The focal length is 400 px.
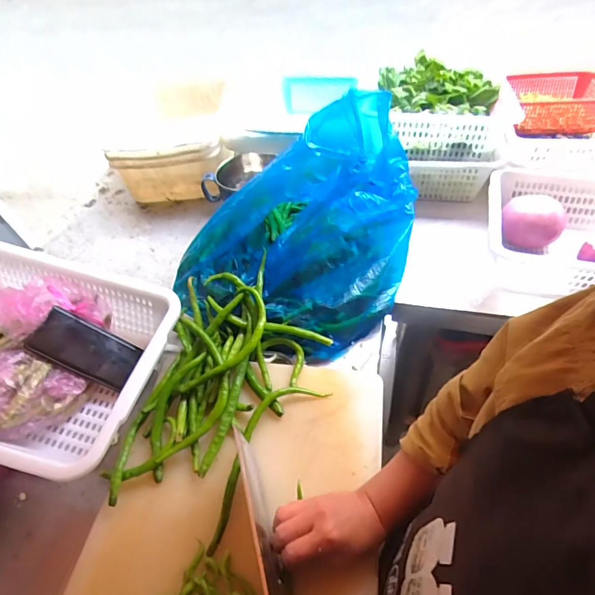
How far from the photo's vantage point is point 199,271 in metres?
0.683

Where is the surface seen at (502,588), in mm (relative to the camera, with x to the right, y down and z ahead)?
(103, 146, 202)

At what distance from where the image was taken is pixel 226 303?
650 millimetres

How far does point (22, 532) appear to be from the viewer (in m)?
0.534

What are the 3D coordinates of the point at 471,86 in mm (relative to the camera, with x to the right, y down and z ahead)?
(395, -481, 912)

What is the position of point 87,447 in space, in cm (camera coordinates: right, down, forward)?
(-30.5, 21.6, 58.0)

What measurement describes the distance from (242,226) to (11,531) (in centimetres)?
55.5

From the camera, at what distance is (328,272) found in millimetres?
693

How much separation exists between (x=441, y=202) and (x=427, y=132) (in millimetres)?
163

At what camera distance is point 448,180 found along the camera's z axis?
82.4 cm

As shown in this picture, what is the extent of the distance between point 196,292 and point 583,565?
1.972 ft

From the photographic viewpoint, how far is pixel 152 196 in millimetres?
991

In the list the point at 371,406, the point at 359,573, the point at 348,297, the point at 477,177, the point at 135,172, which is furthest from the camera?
the point at 135,172

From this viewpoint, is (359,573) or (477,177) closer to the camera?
(359,573)

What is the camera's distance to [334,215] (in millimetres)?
645

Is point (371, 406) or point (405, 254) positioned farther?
point (405, 254)

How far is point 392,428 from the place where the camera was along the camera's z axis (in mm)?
1219

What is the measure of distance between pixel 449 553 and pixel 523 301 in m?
0.539

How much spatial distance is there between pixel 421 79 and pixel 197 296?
0.717 metres

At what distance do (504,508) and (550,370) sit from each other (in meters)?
0.082

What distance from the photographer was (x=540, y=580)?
181 millimetres

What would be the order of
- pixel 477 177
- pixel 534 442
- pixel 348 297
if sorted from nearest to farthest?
pixel 534 442
pixel 348 297
pixel 477 177
